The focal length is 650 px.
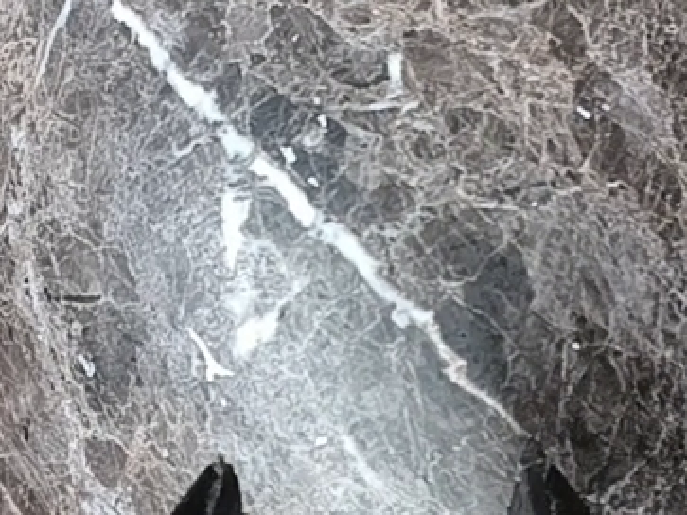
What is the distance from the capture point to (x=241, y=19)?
177 mm

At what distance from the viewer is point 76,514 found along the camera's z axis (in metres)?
0.19

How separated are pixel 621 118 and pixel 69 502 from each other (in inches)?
7.69

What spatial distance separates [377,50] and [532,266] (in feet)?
0.22

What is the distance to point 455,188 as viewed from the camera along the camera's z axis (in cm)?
14.7

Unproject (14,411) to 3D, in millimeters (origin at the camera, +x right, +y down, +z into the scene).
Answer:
(-115, 53, 201)

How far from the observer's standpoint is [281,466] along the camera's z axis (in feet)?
0.53

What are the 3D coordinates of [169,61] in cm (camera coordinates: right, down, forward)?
(-5.3, -5.9, 18.6)

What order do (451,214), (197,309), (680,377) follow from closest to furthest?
(680,377)
(451,214)
(197,309)

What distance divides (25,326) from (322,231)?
0.376 feet

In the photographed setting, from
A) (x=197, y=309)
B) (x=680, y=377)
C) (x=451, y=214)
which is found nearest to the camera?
(x=680, y=377)

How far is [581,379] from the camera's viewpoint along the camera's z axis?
0.13 metres

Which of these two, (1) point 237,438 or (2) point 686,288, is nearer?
(2) point 686,288

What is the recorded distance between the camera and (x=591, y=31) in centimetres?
13.7

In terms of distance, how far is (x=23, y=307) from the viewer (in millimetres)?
202

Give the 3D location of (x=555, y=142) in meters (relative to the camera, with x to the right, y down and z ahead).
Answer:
(0.047, -0.026, 0.139)

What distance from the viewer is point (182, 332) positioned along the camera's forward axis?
17.4 cm

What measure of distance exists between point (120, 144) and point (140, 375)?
2.76 inches

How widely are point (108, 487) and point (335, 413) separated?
8.2 centimetres

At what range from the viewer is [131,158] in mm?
188

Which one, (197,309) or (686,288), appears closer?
(686,288)

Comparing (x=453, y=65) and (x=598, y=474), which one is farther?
(x=453, y=65)

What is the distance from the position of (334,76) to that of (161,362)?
91 mm
